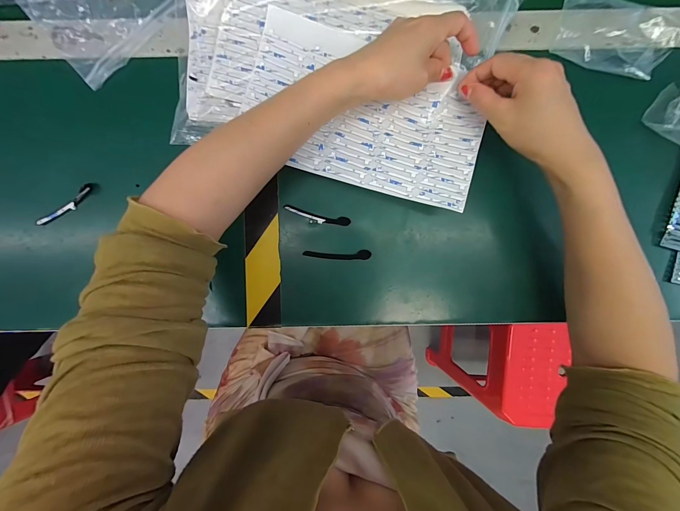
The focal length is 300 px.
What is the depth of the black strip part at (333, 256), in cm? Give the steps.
Opposite edges: (303, 255), (371, 254)
Real span ≈ 7.7 cm
Span in the image = √((371 - 303)² + (255 - 254)²) = 68 px
Depth = focal length × real span / span in the image = 300 × 7.7 / 68 = 34.0 cm
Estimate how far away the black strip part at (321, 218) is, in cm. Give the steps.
Opposite edges: (283, 208), (351, 222)
Real span ≈ 7.6 cm
Span in the image = √((351 - 283)² + (222 - 208)²) = 69 px
Depth = focal length × real span / span in the image = 300 × 7.6 / 69 = 33.0 cm
